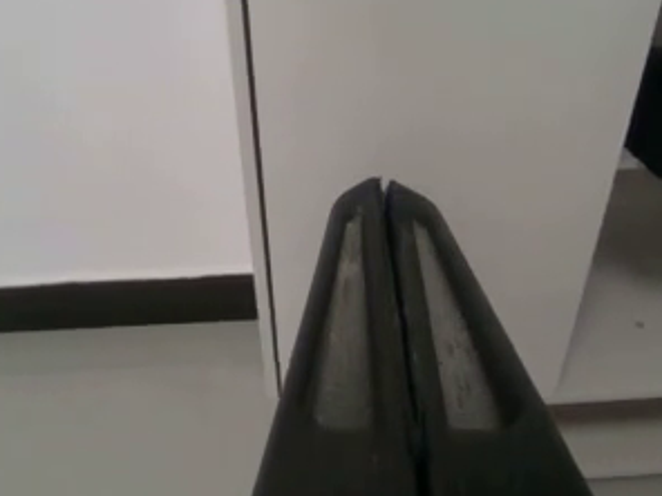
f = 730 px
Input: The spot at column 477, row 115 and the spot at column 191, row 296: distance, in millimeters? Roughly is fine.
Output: 425
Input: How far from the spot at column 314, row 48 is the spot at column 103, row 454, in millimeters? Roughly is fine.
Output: 468
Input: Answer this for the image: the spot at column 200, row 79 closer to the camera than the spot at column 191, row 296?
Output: Yes.
